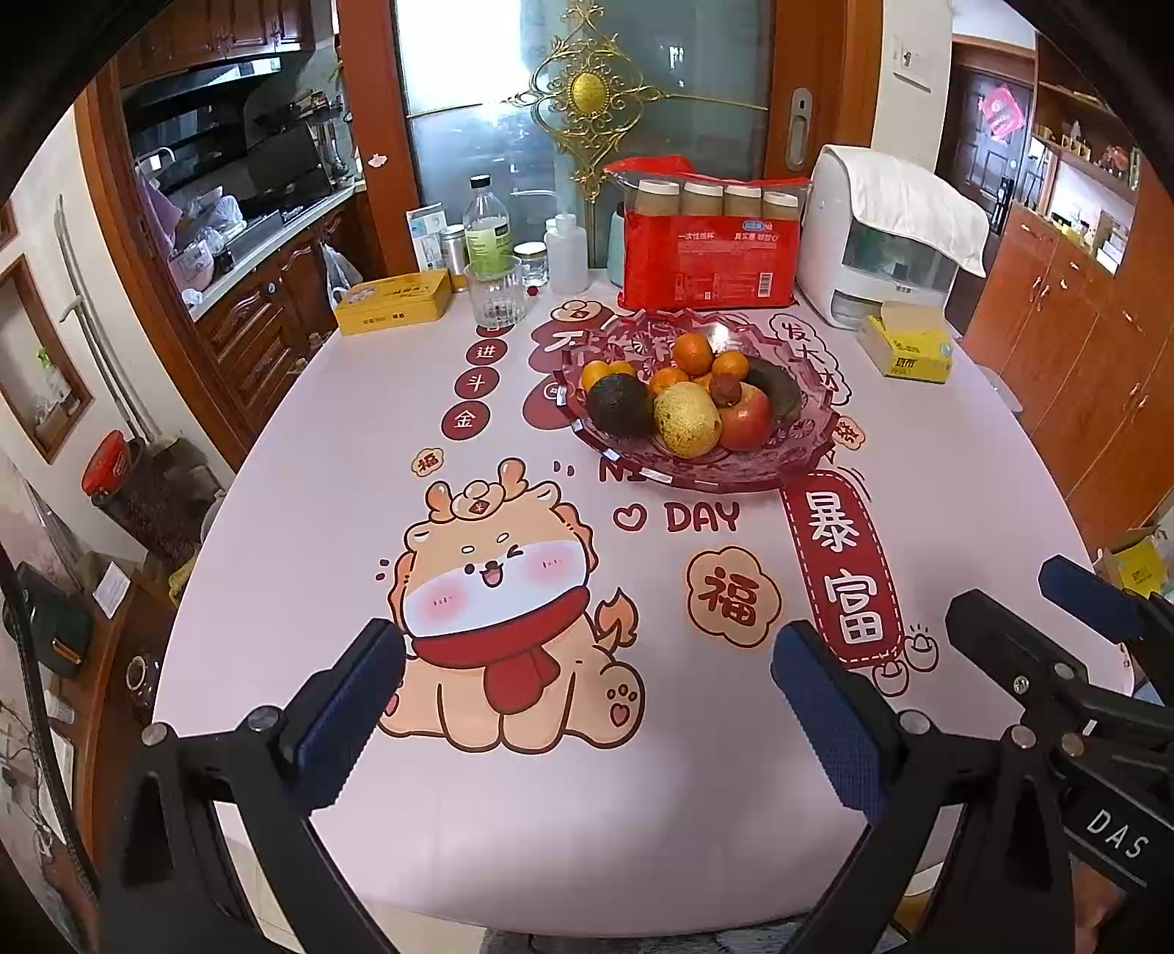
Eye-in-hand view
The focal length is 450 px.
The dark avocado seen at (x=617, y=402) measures six centimetres across.
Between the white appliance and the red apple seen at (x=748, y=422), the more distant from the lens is the white appliance.
